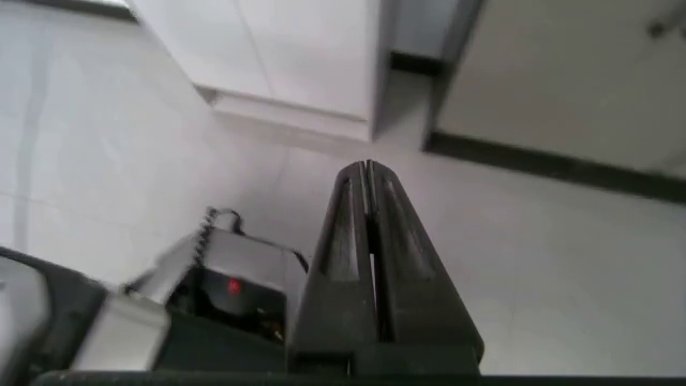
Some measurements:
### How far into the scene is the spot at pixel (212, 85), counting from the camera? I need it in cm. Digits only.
119.3

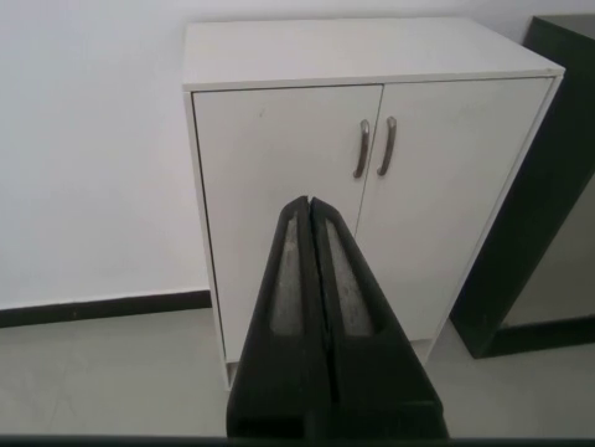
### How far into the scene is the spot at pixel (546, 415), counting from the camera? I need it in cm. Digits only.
93.2

